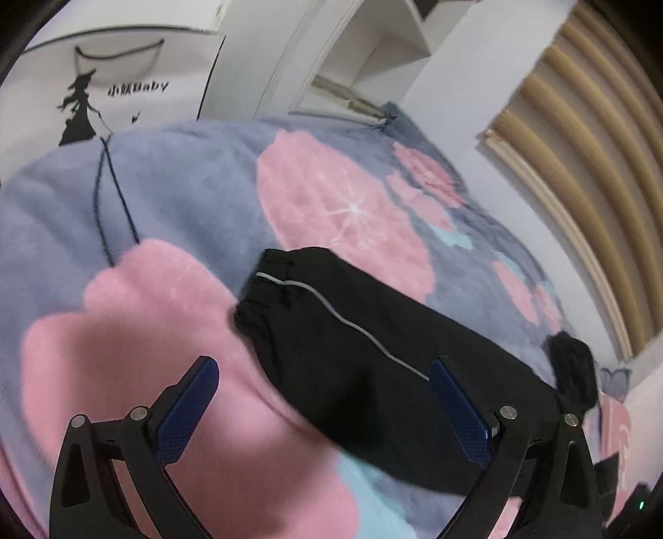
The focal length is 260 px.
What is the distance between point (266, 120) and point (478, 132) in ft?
2.465

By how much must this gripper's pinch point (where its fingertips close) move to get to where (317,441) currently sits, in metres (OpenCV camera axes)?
(-0.005, 0.064, 0.007)

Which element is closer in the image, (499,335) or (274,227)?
(274,227)

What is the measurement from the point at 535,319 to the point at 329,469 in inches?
26.75

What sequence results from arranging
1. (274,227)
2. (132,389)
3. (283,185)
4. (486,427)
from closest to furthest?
1. (486,427)
2. (132,389)
3. (274,227)
4. (283,185)

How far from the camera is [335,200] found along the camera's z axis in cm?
30.4

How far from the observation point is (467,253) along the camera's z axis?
0.475 meters

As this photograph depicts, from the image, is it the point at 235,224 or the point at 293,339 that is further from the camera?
the point at 235,224

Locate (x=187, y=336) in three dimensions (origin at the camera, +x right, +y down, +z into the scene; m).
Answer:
(-0.084, 0.032, 0.136)

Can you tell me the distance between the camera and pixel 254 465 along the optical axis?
11.1 cm

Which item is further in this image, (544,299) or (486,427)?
(544,299)

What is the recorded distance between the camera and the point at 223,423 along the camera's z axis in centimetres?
11.9

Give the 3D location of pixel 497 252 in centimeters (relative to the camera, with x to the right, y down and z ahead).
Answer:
(49.6, -8.9, 61.8)

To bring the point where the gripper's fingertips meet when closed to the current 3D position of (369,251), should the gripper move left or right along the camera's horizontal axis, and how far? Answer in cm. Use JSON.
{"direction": "right", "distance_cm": 5.1}

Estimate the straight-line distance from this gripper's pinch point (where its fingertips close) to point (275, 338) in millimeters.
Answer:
43

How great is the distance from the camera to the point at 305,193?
0.896 feet

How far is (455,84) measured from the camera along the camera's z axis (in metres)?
0.593

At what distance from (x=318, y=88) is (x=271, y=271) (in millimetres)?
672

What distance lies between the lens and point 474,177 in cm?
74.7

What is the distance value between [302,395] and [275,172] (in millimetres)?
223

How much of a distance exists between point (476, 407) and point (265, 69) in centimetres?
39.8

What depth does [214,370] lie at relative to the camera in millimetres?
103

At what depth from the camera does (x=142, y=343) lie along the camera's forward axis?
116mm

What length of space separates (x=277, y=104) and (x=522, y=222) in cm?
89.3

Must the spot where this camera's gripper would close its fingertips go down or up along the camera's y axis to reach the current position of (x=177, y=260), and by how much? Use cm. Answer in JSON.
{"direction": "up", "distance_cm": 5.0}

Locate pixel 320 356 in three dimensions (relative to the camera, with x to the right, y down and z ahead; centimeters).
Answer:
(-0.3, 4.8, 16.1)

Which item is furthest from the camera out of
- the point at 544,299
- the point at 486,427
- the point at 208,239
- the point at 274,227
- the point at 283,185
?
the point at 544,299
